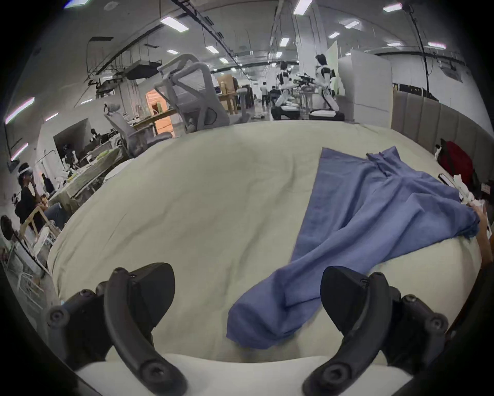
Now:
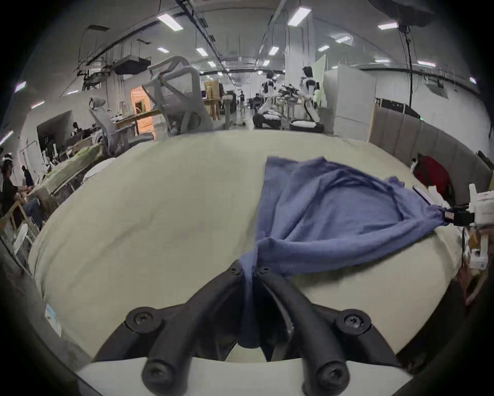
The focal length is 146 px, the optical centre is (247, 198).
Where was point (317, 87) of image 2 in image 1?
[333, 75]
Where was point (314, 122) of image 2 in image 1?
[334, 111]
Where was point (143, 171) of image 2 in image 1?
[160, 168]
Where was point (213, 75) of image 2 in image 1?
[226, 71]
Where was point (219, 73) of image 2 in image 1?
[233, 69]
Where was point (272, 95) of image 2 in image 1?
[288, 86]
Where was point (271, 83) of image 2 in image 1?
[286, 74]
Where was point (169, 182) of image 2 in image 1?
[186, 178]
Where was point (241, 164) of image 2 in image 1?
[260, 155]
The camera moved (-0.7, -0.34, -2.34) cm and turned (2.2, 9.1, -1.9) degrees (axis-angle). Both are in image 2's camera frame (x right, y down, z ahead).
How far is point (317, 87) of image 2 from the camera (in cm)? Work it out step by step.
Match in image 1: (333, 75)
Lens distortion: too large to triangulate
Depth by eye ~ 210.5 cm
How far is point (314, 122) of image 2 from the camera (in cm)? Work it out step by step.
Match in image 1: (334, 111)
Lens distortion: too large to triangulate
Depth by eye ~ 250.9 cm
